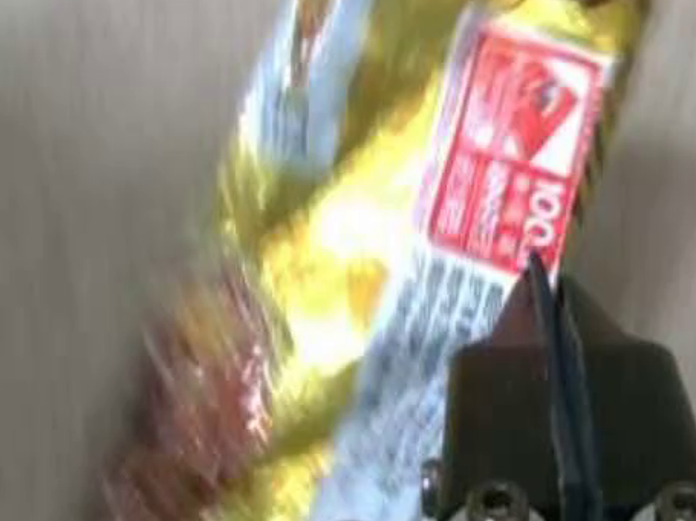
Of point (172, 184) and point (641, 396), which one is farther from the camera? It would be point (172, 184).
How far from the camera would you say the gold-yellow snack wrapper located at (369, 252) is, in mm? 160 mm or so.
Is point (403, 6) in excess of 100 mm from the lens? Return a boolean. True
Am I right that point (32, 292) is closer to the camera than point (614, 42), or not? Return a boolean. False
